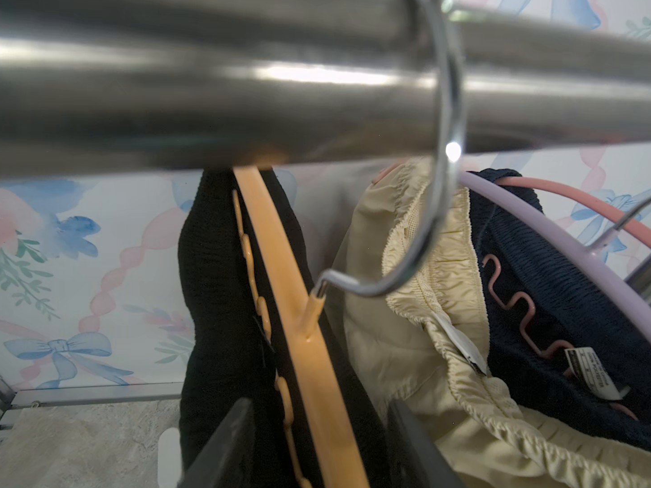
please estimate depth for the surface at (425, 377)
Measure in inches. Estimated at 9 in.
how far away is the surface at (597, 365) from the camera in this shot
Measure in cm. I'd estimate 20 cm.
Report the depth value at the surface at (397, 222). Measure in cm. It's roughly 22 cm from the lens.
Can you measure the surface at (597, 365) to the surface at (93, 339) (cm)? I get 61 cm.
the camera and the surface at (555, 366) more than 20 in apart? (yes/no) no
